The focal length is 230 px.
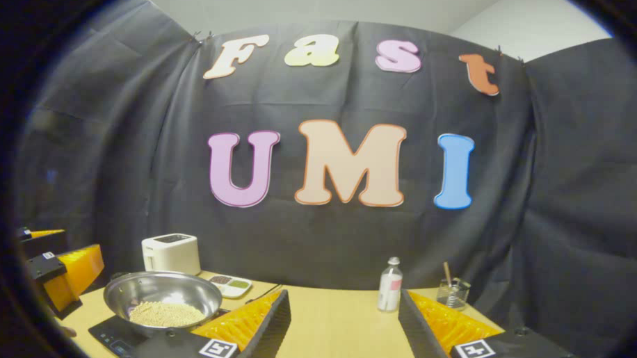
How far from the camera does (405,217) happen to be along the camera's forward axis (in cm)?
71.1

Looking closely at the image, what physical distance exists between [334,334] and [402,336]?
0.179 m

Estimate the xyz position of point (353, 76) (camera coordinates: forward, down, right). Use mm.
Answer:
(776, -459, 121)

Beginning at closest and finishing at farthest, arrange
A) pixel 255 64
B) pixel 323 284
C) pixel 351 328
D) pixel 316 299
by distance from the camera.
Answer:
1. pixel 351 328
2. pixel 316 299
3. pixel 323 284
4. pixel 255 64

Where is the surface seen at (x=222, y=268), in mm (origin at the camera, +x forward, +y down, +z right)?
(768, 390, -401)

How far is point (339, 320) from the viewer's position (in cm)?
50.5

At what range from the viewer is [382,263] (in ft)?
2.328

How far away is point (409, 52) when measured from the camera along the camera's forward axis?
2.539ft

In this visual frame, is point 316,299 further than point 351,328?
Yes

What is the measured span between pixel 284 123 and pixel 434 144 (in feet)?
1.810

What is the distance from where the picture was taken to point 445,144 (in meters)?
0.701

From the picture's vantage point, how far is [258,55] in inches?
32.06

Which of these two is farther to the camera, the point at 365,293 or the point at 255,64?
the point at 255,64

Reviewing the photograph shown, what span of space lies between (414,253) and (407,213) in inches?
6.87

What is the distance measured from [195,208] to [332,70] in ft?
2.655

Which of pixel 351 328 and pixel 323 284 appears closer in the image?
pixel 351 328

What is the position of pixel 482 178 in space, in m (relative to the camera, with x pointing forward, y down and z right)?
(0.682, -0.020, 0.620)

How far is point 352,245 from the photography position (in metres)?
0.725

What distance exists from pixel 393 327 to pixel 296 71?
1048mm

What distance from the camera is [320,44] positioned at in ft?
2.685

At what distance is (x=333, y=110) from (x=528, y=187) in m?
0.884

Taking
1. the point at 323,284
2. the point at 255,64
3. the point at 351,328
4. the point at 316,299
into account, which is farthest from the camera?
the point at 255,64

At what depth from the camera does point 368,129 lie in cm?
75.1
